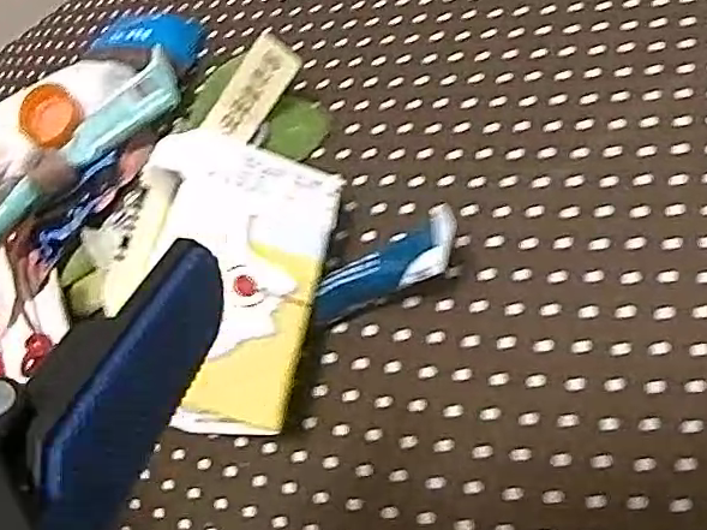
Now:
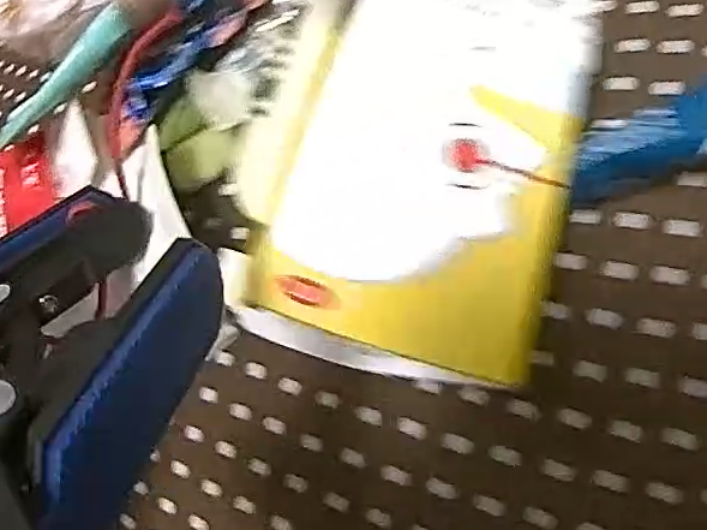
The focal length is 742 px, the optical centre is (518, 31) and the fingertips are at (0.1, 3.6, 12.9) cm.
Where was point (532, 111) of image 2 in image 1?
[289, 256]
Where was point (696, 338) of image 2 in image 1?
[413, 408]
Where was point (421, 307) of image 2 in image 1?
[220, 385]
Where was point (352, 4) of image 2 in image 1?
[177, 187]
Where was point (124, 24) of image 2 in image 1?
[35, 192]
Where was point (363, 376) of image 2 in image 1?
[192, 435]
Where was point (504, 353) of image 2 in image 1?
[271, 416]
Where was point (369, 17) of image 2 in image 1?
[184, 196]
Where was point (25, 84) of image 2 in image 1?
out of view
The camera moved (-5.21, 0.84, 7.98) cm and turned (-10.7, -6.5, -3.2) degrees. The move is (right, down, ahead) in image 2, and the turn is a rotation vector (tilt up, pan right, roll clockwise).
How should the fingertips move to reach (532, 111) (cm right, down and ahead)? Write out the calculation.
Match in image 1: (289, 256)
Lens distortion: too large to triangulate
Depth by eye ≈ 15.9 cm
Right of the camera = (x − centre x) × depth ÷ focal length = (532 − 518) × 15.9 ÷ 742 = 0.3 cm
Down from the camera = (y − centre y) × depth ÷ focal length = (111 − 31) × 15.9 ÷ 742 = 1.7 cm
Offset = (right, down, depth) − fingertips = (0.3, 1.7, 15.9) − (0.1, 3.6, 12.9) = (0.2, -1.9, 3.0) cm
Is that point where the fingertips would close? no
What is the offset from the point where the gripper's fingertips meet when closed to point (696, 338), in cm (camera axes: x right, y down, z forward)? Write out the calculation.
Match in image 1: (413, 408)
Lens distortion: too large to triangulate
Depth by eye ≈ 14.6 cm
Right of the camera ≈ 3.8 cm
Down from the camera ≈ 6.6 cm
Offset = (right, down, depth) − fingertips = (3.8, 6.6, 14.6) − (0.1, 3.6, 12.9) = (3.7, 3.0, 1.7) cm
Is that point where the fingertips would close? no
